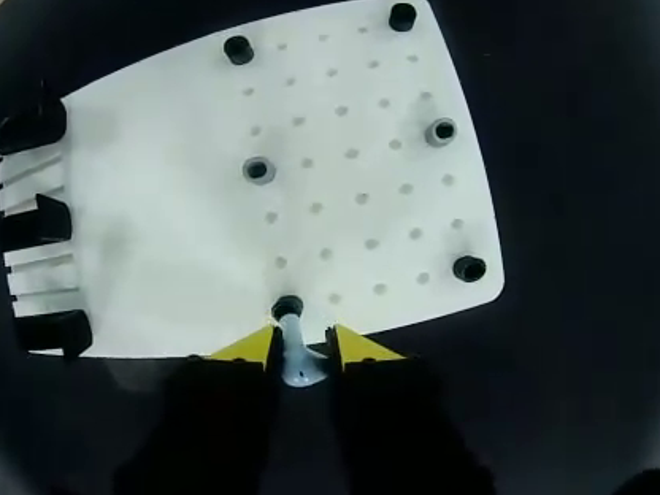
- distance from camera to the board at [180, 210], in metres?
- Around 0.145 metres.
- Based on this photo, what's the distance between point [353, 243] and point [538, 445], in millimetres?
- Around 182 millimetres.
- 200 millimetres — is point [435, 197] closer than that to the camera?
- Yes.
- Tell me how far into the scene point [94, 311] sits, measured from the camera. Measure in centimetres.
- Around 15.1 centimetres.
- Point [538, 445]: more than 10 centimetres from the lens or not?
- Yes.
